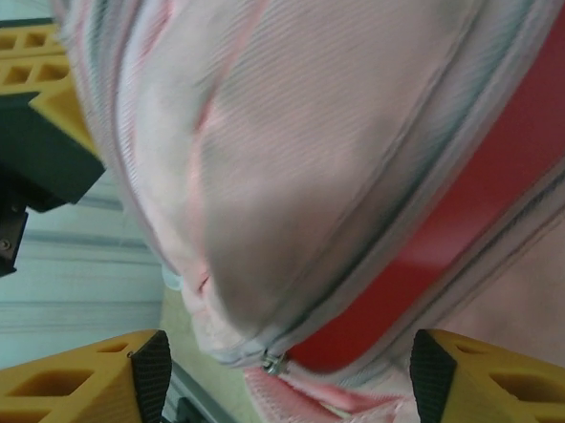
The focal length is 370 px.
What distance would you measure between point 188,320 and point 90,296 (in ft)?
0.735

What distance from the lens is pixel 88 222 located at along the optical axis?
2.170ft

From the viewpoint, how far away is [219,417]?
1.469 ft

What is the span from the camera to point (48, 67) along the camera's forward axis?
4.85 inches

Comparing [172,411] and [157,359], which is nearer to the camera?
[157,359]

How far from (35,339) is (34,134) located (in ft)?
2.131

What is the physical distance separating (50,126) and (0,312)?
63.4 cm

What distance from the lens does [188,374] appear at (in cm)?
53.7

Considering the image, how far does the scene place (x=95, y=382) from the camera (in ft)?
0.219

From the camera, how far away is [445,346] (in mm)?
79

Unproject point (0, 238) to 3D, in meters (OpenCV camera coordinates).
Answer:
(-0.109, 0.010, 0.146)

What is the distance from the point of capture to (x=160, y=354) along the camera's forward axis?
3.50 inches

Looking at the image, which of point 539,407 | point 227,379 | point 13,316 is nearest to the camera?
point 539,407

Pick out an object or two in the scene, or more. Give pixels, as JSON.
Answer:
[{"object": "red band", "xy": [463, 233]}, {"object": "metal zip slider", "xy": [271, 362]}]

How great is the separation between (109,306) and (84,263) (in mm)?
92

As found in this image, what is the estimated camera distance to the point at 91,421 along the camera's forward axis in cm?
6.1

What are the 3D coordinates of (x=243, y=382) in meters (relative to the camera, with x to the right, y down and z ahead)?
(-0.043, 0.189, 0.412)

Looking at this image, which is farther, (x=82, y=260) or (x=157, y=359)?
(x=82, y=260)
